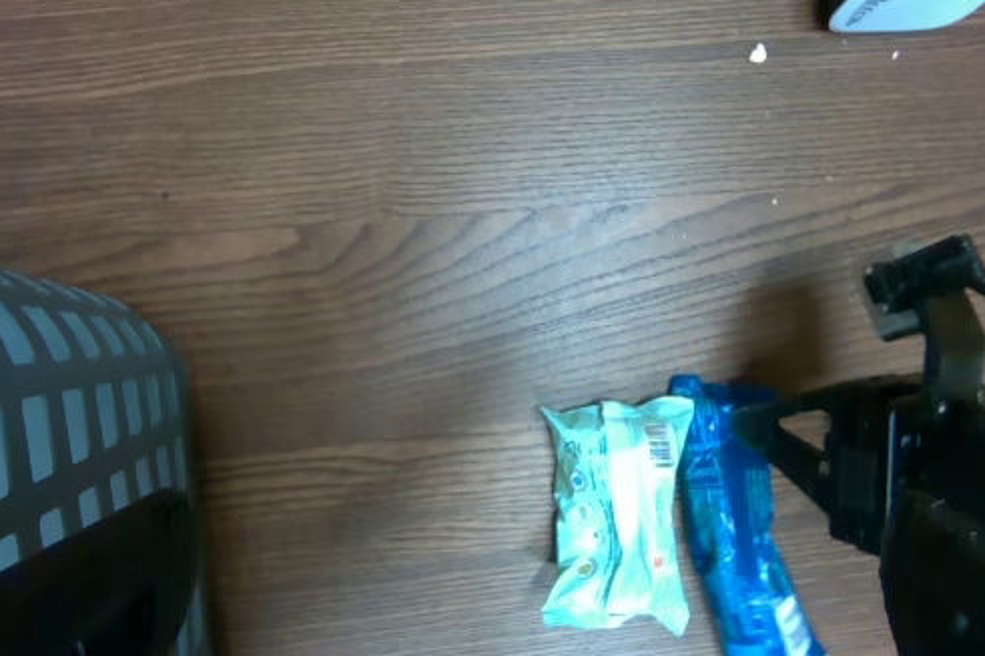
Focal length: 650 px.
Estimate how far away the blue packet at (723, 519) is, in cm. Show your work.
Physical span ≈ 4.9 cm
Edge pixels: (684, 527), (773, 511)
Span in the image = sqrt((773 - 684)^2 + (527 - 511)^2) = 90 px
Depth = focal length * physical span / span in the image = 650 * 4.9 / 90 = 35.4 cm
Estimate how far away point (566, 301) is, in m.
0.38
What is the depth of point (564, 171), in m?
0.38
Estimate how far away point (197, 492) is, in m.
0.35
